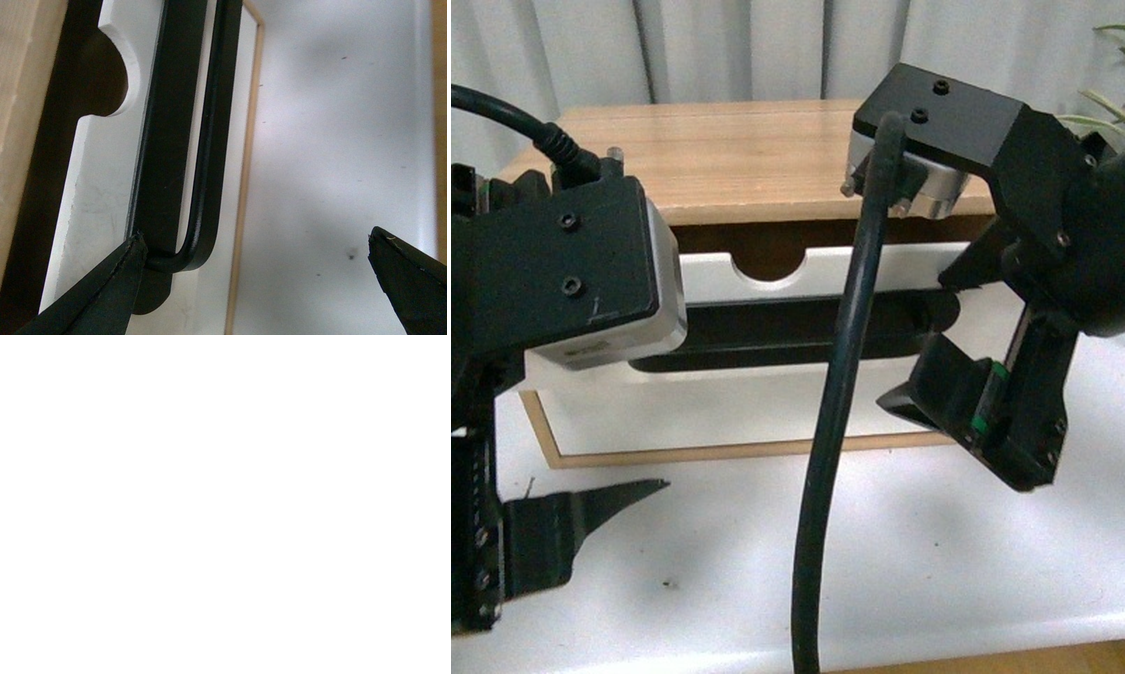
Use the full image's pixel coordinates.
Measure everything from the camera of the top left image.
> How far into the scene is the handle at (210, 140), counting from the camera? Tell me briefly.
The handle at (210, 140) appears at a camera distance of 0.117 m.
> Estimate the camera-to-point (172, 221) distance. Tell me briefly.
Point (172, 221) appears at a camera distance of 0.134 m.
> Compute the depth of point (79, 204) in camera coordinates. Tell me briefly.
The estimated depth of point (79, 204) from the camera is 0.108 m.
